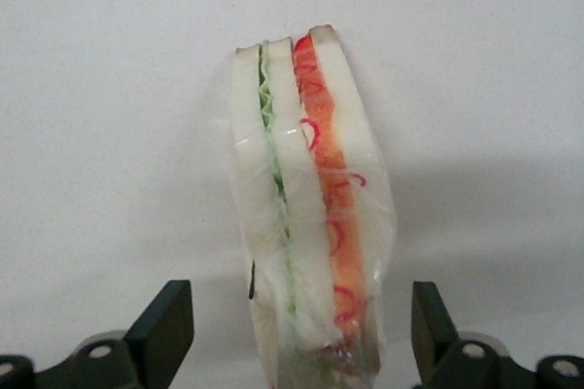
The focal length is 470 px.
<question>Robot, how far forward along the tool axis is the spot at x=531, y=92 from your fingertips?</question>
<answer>7.5 cm</answer>
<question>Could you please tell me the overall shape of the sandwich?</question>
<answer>A long, narrow wedge</answer>
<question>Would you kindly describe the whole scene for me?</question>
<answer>A sandwich in clear plastic wrap appears against a plain, pale surface, with green and orange-red fillings showing between slices of white bread. Two black gripper fingers reach in from the lower left and lower right corners. Soft shadows fall across the surface.</answer>
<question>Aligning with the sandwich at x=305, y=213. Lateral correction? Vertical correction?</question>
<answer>Right by 0.1 cm, up by 3.1 cm</answer>
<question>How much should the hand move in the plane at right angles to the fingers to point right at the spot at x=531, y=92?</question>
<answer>Right by 10.6 cm, up by 6.7 cm</answer>
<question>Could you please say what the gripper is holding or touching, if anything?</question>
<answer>Nothing, as far as is visible</answer>
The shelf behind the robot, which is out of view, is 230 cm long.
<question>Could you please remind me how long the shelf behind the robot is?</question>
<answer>230 cm</answer>
